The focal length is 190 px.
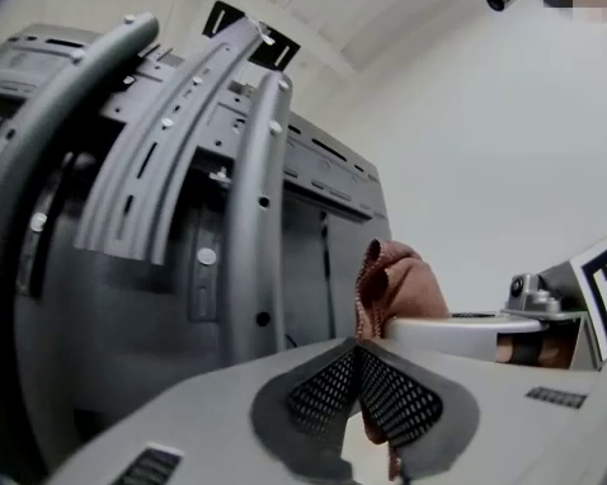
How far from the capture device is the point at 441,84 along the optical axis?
56.9cm

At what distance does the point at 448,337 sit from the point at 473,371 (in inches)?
1.36

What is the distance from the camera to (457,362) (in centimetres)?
5.5

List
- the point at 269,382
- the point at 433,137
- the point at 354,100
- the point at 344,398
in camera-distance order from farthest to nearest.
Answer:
the point at 354,100
the point at 433,137
the point at 344,398
the point at 269,382

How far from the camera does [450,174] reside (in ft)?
1.76

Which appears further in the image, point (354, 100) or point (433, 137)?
point (354, 100)

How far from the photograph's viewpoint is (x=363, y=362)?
0.09 m

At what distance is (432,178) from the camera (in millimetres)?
596

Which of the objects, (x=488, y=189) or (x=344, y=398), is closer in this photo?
(x=344, y=398)

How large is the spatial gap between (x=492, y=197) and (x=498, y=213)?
59 millimetres

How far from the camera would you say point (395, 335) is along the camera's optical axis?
99 mm

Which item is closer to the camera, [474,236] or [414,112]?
[474,236]

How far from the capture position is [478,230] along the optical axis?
0.44m

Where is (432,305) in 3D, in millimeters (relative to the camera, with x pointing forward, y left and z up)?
(105, -84, -42)

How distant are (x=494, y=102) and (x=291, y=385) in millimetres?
936

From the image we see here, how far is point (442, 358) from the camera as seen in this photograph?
6.2 centimetres

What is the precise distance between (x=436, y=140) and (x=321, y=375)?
2.821 feet

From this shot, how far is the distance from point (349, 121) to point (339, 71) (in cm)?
44.3

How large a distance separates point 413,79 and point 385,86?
185 millimetres

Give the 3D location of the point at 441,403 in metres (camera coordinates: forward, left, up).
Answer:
(0.040, -0.041, -0.052)

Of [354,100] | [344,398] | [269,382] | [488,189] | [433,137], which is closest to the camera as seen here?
[269,382]

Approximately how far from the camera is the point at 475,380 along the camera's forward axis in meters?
0.04

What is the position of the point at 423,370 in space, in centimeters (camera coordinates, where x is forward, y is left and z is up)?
(5.8, -4.6, -5.2)
